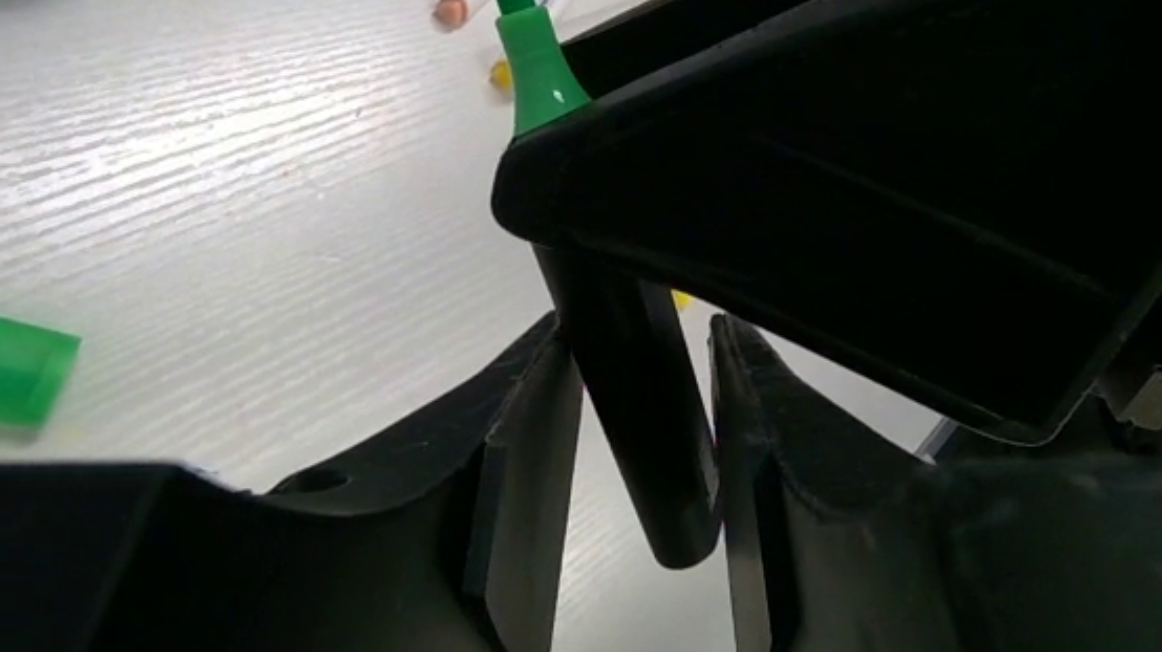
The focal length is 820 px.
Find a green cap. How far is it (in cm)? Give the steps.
Position in the image: (34, 355)
Endpoints: (39, 328), (39, 424)
Span in the image = 424 − 328 = 96 px
Actual span ≈ 2.6 cm
Depth = focal length × actual span ÷ span in the image = 820 × 2.6 ÷ 96 = 22.2 cm
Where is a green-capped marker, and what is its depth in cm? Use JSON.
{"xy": [548, 93], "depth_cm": 11.8}
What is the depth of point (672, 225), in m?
0.110
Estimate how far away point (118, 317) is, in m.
0.239
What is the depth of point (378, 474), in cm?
7.5
